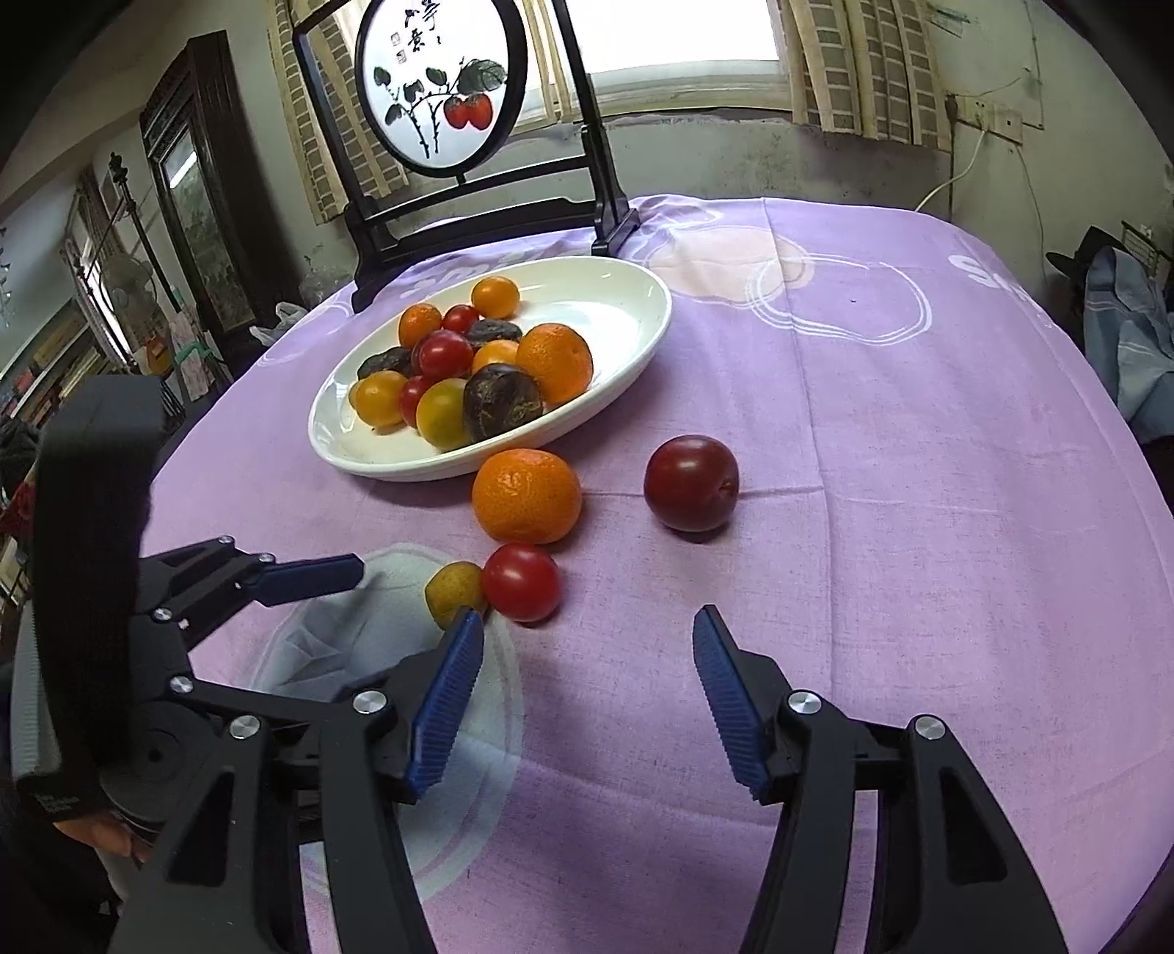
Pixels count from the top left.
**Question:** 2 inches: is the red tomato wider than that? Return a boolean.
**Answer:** False

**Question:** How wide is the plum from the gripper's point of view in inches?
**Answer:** Roughly 1.5 inches.

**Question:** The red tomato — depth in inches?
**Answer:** I'd say 6.3 inches.

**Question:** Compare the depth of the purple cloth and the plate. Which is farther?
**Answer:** The plate is more distant.

